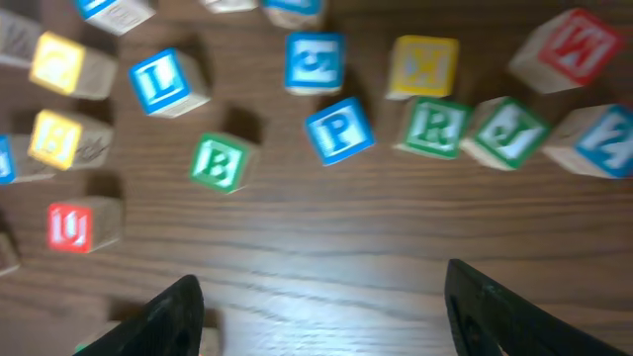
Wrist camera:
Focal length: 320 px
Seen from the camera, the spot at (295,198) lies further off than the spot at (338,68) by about 42 millimeters.
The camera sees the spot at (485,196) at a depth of 207 millimeters.
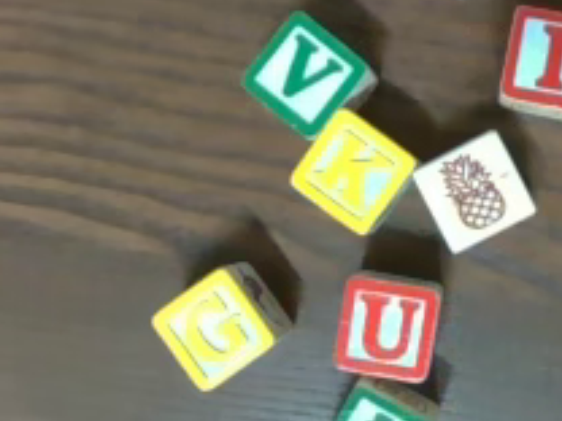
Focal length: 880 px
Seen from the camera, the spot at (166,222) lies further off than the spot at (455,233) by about 53 millimeters.
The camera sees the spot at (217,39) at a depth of 322 millimeters.
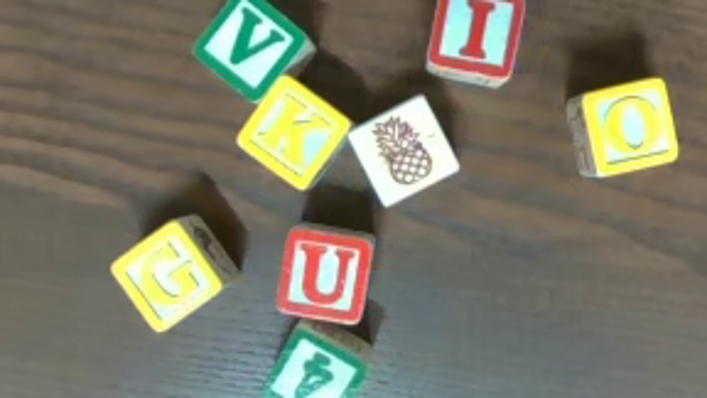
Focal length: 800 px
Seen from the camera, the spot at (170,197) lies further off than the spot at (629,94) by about 44 millimeters.
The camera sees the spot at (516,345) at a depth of 309 millimeters.
